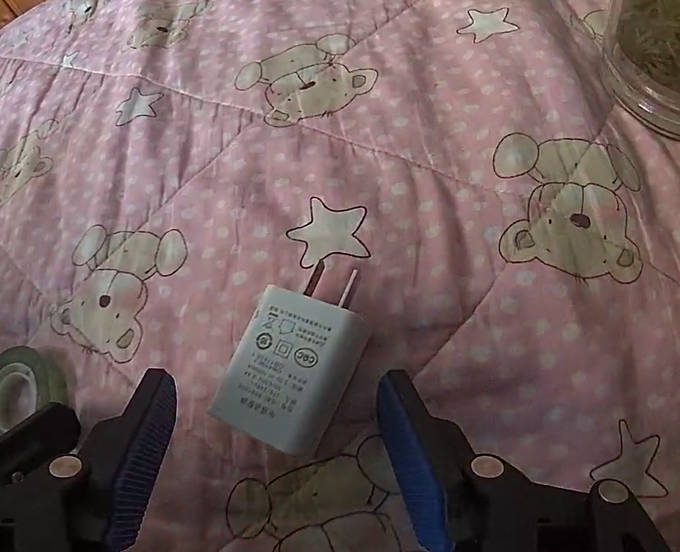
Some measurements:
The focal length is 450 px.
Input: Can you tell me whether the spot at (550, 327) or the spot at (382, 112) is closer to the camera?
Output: The spot at (550, 327).
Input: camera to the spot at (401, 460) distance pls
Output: About 3.9 inches.
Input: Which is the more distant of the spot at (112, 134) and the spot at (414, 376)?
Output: The spot at (112, 134).
